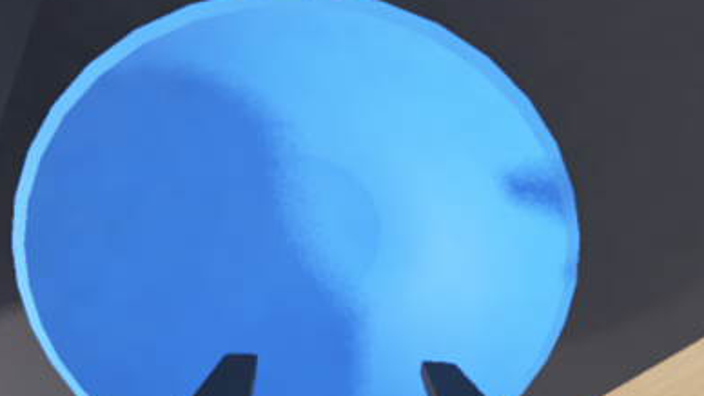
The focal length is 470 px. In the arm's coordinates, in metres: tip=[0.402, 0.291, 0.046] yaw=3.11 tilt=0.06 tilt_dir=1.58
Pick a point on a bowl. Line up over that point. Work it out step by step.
Bowl: pixel (294, 229)
Going straight down, the gripper lands at: (329, 246)
Error right in the picture ≈ -0.014 m
Error up in the picture ≈ 0.006 m
Picture right, in the arm's axes = (cos(yaw), sin(yaw)) = (cos(3.11), sin(3.11)) = (-1.000, 0.032)
Picture up, in the arm's axes = (-sin(yaw), cos(yaw)) = (-0.032, -1.000)
Move = error right × picture right + error up × picture up = -0.014 × (-1.000, 0.032) + 0.006 × (-0.032, -1.000) = (0.014, -0.006) m
Target = tip + move = (0.402, 0.291) + (0.014, -0.006) = (0.416, 0.285) m
Distance to move = √(0.014² + (-0.006)²) = 0.015 m
Lined up before moving (within 0.02 m)? 0.015 < 0.02, so yes
